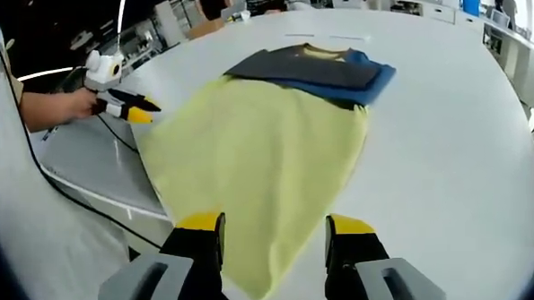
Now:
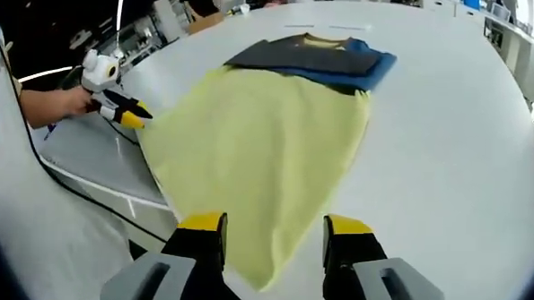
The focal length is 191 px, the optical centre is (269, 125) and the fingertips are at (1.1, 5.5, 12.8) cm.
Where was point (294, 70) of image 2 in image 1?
[293, 82]
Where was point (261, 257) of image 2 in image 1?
[259, 269]
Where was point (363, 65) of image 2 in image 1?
[362, 79]
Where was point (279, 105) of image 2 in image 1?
[279, 116]
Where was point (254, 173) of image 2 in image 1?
[253, 185]
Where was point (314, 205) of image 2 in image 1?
[312, 218]
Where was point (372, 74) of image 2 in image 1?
[371, 88]
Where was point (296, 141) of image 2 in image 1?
[295, 155]
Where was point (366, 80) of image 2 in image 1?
[365, 94]
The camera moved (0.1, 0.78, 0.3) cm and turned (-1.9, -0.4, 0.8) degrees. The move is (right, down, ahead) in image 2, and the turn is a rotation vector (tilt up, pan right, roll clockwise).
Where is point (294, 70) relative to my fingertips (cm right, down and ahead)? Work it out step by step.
In image 1: (293, 82)
Lens distortion: small
With the camera's turn undone = (293, 82) rotated by (1.9, 0.4, -0.8) degrees = (294, 75)
Disparity in y = 75 - 70 = 5 px, too small to triangulate
Depth by eye ≈ 30.5 cm
Right of the camera ≈ 4.1 cm
Down from the camera ≈ -9.2 cm
Offset = (right, down, depth) - fingertips = (4.1, -9.2, 30.5) - (1.1, 5.5, 12.8) = (3.0, -14.7, 17.7) cm
Between the fingers? no
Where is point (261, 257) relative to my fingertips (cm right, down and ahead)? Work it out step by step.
In image 1: (259, 269)
Lens distortion: too large to triangulate
Depth by eye ≈ 11.4 cm
Right of the camera ≈ -0.6 cm
Down from the camera ≈ 9.6 cm
Offset = (right, down, depth) - fingertips = (-0.6, 9.6, 11.4) - (1.1, 5.5, 12.8) = (-1.7, 4.1, -1.4) cm
Between the fingers? no
